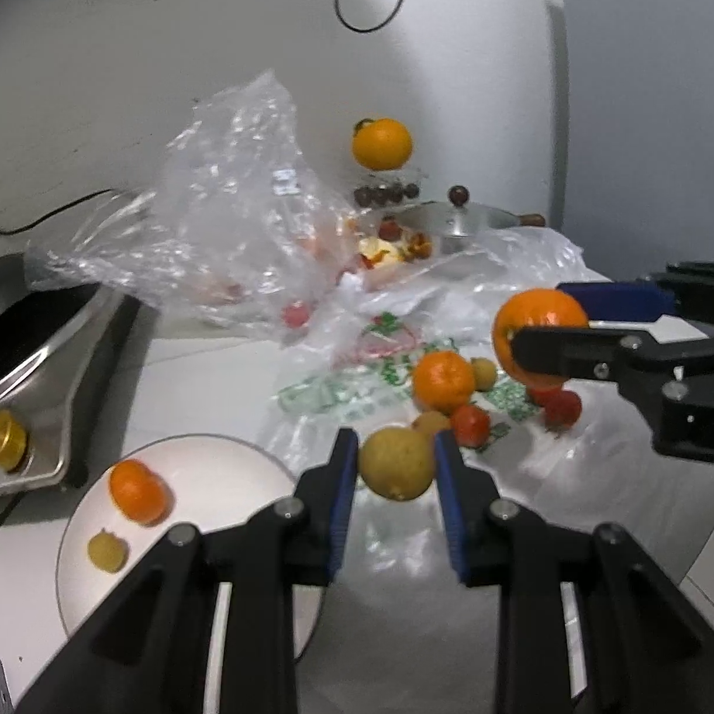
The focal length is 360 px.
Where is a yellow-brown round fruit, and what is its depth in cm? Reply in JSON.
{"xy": [397, 464], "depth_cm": 10.8}
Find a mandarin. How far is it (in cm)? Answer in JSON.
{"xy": [444, 382], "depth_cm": 23.6}
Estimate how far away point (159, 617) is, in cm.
4.0
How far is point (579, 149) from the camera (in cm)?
52.7
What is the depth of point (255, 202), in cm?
30.8
